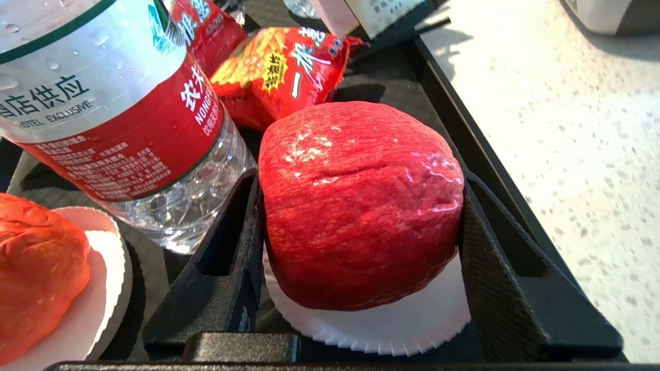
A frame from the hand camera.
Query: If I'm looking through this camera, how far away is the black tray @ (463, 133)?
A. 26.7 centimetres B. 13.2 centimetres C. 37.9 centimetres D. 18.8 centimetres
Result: D
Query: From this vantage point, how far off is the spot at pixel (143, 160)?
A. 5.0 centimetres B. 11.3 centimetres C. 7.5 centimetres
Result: B
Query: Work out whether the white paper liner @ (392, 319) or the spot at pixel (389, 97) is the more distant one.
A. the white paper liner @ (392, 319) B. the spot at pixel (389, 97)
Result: B
